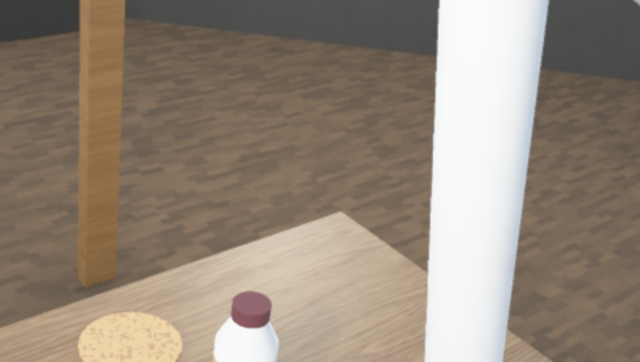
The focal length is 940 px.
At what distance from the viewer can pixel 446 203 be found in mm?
456

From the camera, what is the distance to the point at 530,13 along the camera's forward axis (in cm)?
38.5

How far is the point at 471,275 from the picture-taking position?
1.567 feet

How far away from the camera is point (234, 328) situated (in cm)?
70.9

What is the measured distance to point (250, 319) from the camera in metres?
0.700

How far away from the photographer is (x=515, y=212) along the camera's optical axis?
460 mm

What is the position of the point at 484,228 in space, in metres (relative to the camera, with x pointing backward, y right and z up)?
(-0.456, 0.080, -0.023)

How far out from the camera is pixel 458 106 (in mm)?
417

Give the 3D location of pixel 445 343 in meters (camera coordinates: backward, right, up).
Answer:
(-0.519, 0.070, -0.090)

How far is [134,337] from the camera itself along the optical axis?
83.7cm

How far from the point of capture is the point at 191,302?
35.39 inches
